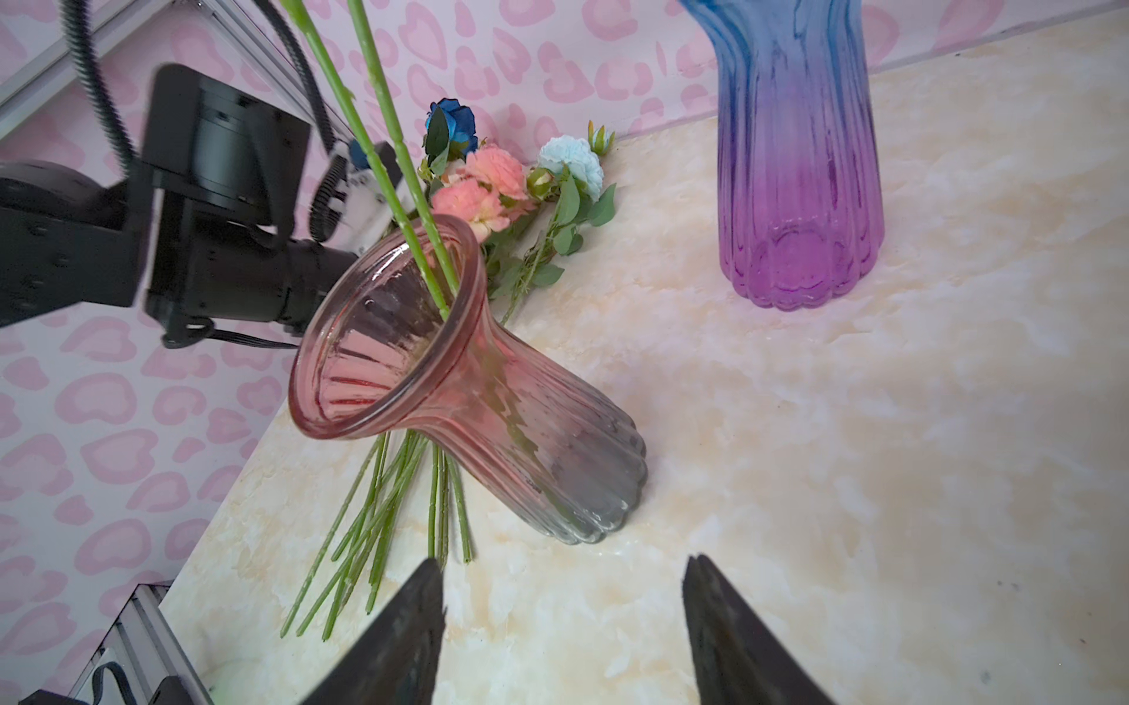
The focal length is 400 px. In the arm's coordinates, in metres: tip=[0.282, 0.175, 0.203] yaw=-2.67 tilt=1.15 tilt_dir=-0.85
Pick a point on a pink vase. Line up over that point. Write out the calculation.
Pink vase: pixel (390, 368)
Spot straight below the gripper: (716, 623)
Offset right in the image ~ -0.098 m
Offset up in the image ~ 0.094 m
Image right, in the arm's axes = (cos(yaw), sin(yaw)) = (cos(-2.67), sin(-2.67)) = (-0.891, -0.454)
Image up, in the arm's axes = (-sin(yaw), cos(yaw)) = (0.454, -0.891)
Move = offset right * image right + offset up * image up = -0.098 * (-0.891, -0.454) + 0.094 * (0.454, -0.891) = (0.130, -0.039) m
Target = tip + move = (0.282, 0.175) + (0.130, -0.039) = (0.412, 0.136) m
Length of the move = sqrt(0.130**2 + (-0.039)**2) = 0.136 m
Lined up already (within 0.02 m)? 0.136 >= 0.02, so no
